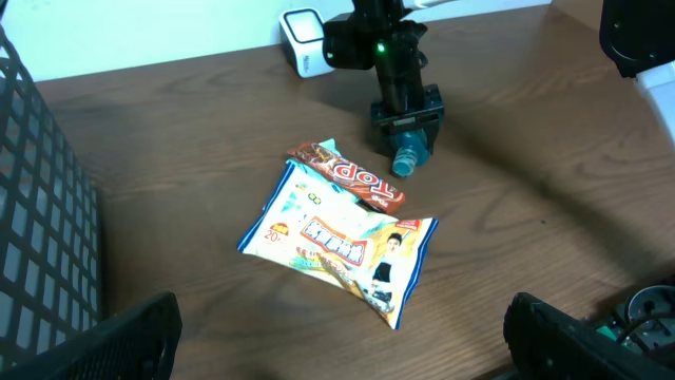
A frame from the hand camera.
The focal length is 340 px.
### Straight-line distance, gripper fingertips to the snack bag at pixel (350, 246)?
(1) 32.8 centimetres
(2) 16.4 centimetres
1

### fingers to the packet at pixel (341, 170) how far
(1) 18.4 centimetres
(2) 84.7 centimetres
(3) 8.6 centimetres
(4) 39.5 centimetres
4

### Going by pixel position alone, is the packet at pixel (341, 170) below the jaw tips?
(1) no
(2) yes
1

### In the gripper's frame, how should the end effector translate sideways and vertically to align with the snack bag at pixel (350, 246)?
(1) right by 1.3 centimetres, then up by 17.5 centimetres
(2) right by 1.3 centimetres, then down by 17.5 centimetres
2

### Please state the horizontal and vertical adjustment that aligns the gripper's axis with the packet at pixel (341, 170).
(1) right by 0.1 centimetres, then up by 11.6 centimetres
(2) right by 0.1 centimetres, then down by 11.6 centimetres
2

